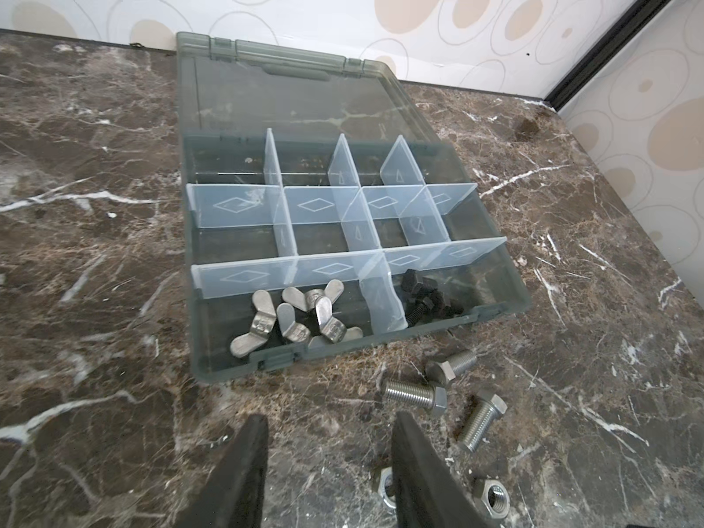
1. Figure out whether point (631, 108) or point (491, 194) is nearer the camera.
A: point (491, 194) B: point (631, 108)
A: point (491, 194)
2. Which is nearer in depth, point (671, 51) or point (73, 443)?
A: point (671, 51) B: point (73, 443)
B: point (73, 443)
3. what depth is point (670, 116) at
A: 273 millimeters B: 548 millimeters C: 1101 millimeters
B: 548 millimeters
4. What is the depth value of point (174, 390)?
A: 1033 millimeters B: 204 millimeters C: 601 millimeters D: 350 millimeters
B: 204 millimeters
